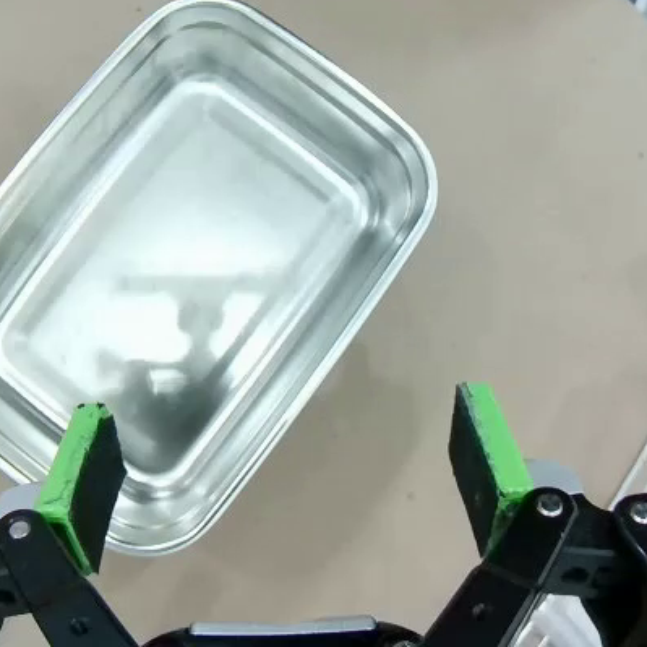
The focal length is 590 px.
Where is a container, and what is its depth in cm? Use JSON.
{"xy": [193, 242], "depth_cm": 25.0}
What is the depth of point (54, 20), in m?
0.250
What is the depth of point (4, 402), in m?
0.234
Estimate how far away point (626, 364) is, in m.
0.276
